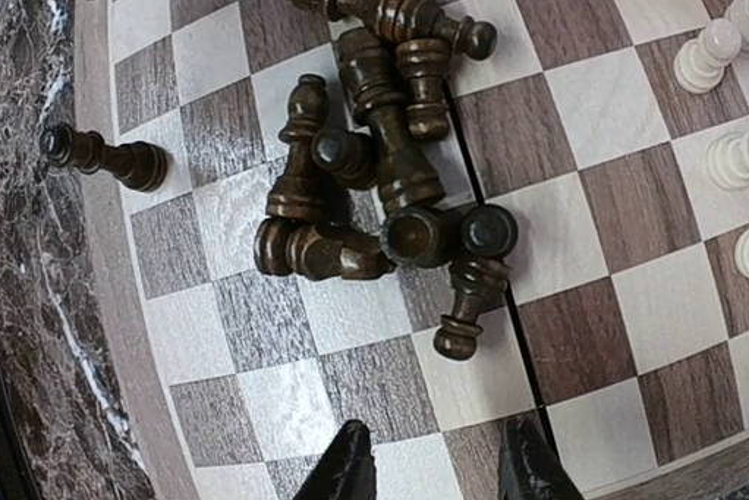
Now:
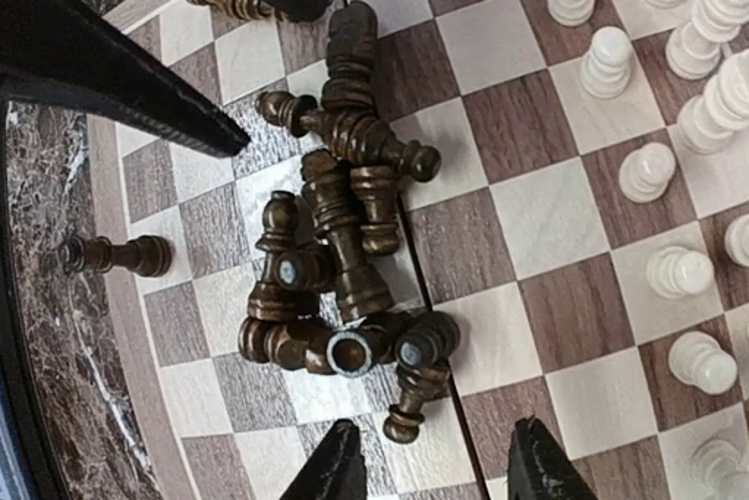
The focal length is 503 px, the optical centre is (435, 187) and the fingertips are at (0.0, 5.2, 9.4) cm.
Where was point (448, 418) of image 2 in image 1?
[503, 332]
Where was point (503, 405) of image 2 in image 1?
[566, 313]
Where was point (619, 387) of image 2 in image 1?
[687, 287]
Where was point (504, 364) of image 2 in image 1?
[567, 264]
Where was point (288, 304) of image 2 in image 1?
[316, 200]
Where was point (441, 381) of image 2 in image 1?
[503, 282]
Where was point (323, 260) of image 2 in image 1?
[362, 145]
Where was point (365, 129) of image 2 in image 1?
[416, 4]
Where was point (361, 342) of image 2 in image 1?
[423, 220]
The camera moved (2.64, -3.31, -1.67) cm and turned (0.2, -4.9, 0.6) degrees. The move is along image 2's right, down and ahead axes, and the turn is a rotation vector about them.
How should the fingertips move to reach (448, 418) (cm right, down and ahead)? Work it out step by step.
In image 1: (503, 332)
Lens distortion: significant, but it mostly cancels in the depth
With the camera's turn undone = (503, 332) rotated by (-0.2, 4.9, -0.6) degrees = (549, 335)
Disparity in x = 549 - 448 = 101 px
Pixels from centre = 549 - 435 = 114 px
Depth = (focal length * move right - pixels from centre * move ahead) / disparity = (503 * 2.64 - 114 * (-1.67)) / 101 = (1327.92 - (-190.38)) / 101 = 1518.3 / 101 = 15.0 cm
Right of the camera ~ 0.4 cm
Down from the camera ~ 7.4 cm
Offset = (right, down, depth) - fingertips = (0.4, 7.4, 15.0) - (0.0, 5.2, 9.4) = (0.4, 2.2, 5.6) cm
Is that point where the fingertips would close? no
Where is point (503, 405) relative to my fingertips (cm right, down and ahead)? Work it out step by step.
In image 1: (566, 313)
Lens distortion: significant, but it mostly cancels in the depth
With the camera's turn undone = (566, 313) rotated by (-0.2, 4.9, -0.6) degrees = (615, 317)
Disparity in x = 615 - 503 = 112 px
Pixels from centre = 615 - 435 = 180 px
Depth = (focal length * move right - pixels from centre * move ahead) / disparity = (503 * 2.64 - 180 * (-1.67)) / 112 = (1327.92 - (-300.6)) / 112 = 1628.52 / 112 = 14.5 cm
Right of the camera ~ 2.1 cm
Down from the camera ~ 6.8 cm
Offset = (right, down, depth) - fingertips = (2.1, 6.8, 14.5) - (0.0, 5.2, 9.4) = (2.1, 1.6, 5.1) cm
Is that point where the fingertips would close? no
